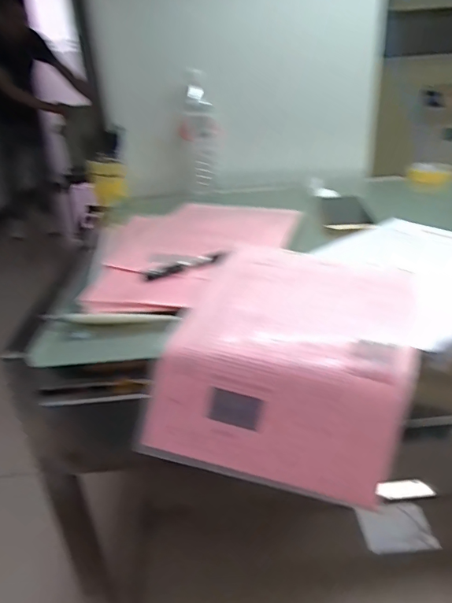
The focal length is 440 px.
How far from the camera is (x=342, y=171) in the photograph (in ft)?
2.970

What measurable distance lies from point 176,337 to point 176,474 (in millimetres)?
657

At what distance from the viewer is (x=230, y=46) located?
0.823 meters

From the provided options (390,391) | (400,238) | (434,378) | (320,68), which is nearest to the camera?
(390,391)

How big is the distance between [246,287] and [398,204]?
1.396ft

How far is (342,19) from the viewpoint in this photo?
824 millimetres

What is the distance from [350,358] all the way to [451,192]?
58.3 centimetres

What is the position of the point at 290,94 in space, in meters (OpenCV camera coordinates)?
(0.127, -0.407, 0.871)

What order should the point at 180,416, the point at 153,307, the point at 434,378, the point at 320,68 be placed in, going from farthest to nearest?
the point at 320,68 → the point at 434,378 → the point at 153,307 → the point at 180,416

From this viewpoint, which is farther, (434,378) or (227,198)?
(227,198)

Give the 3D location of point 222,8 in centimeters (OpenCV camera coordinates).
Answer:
(-0.6, -52.3, 79.1)

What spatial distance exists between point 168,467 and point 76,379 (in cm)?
59.8

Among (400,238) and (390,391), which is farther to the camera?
(400,238)

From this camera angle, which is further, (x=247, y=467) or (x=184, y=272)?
(x=184, y=272)

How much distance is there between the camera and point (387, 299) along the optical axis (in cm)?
46.7

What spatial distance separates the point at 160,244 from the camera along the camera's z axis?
663 millimetres

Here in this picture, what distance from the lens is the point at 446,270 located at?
1.676 feet

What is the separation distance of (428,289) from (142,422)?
12.90 inches

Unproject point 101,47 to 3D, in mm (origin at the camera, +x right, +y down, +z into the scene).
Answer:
(-215, -441, 771)

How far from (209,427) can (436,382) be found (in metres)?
0.298

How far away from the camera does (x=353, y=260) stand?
527mm

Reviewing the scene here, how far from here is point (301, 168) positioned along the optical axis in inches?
35.18

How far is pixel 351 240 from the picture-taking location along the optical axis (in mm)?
578
